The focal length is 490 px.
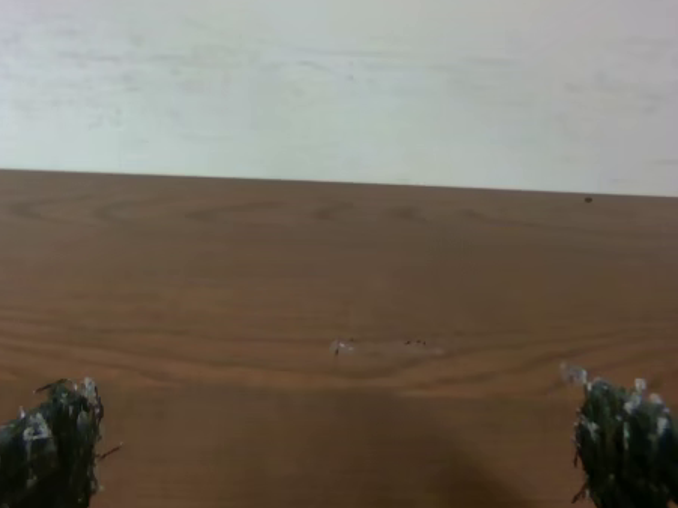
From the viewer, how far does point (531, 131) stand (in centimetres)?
58.0

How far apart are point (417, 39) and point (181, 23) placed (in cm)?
25.7

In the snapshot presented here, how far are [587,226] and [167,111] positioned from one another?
1.631 feet

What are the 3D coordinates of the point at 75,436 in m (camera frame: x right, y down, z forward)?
(-0.048, 0.034, 0.088)

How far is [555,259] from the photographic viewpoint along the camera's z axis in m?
0.483

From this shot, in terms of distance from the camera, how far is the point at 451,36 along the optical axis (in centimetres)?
52.9

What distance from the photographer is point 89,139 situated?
22.99 inches

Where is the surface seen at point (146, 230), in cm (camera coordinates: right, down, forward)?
(-19.4, -2.3, 48.6)

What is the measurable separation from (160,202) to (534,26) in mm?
451

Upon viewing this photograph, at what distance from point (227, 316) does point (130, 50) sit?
13.75 inches

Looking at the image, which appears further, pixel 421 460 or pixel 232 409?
pixel 232 409

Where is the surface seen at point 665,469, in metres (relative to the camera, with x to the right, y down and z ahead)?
(0.048, 0.032, 0.072)

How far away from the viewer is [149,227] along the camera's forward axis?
1.617 feet

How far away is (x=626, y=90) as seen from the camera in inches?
21.99

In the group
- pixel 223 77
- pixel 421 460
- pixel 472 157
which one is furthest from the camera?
pixel 472 157

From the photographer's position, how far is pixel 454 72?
0.547m

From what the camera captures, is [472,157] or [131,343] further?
[472,157]

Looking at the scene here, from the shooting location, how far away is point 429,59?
540 millimetres

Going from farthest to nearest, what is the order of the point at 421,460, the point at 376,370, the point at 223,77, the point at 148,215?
1. the point at 223,77
2. the point at 148,215
3. the point at 376,370
4. the point at 421,460

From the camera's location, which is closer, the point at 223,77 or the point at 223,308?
the point at 223,308

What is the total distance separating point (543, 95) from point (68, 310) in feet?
1.744

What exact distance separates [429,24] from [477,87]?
89 mm

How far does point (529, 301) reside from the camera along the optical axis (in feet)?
1.379
